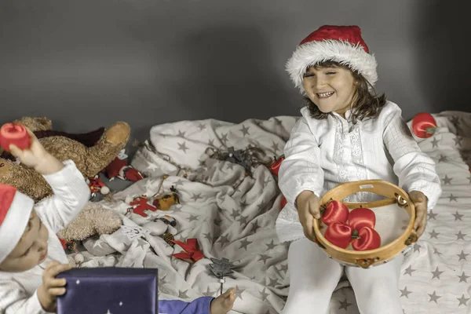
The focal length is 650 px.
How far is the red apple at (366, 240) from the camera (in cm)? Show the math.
Opposite edges: (351, 243), (381, 243)
True span ≈ 6.1 cm
Apparent span = 381 - 351 = 30 px
Distance = focal length * true span / apparent span = 650 * 6.1 / 30 = 132.2 cm
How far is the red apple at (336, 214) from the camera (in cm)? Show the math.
Opposite edges: (322, 214), (348, 214)
True span ≈ 5.7 cm
Apparent span = 348 - 322 = 26 px
Distance = focal length * true span / apparent span = 650 * 5.7 / 26 = 142.5 cm
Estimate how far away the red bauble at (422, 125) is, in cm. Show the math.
Opposite edges: (424, 112), (424, 138)
True span ≈ 8.2 cm
Apparent span = 138 - 112 = 26 px
Distance = focal length * true span / apparent span = 650 * 8.2 / 26 = 205.0 cm
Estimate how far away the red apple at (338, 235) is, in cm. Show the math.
Opposite edges: (324, 235), (352, 235)
True span ≈ 5.8 cm
Apparent span = 352 - 324 = 28 px
Distance = focal length * true span / apparent span = 650 * 5.8 / 28 = 134.6 cm
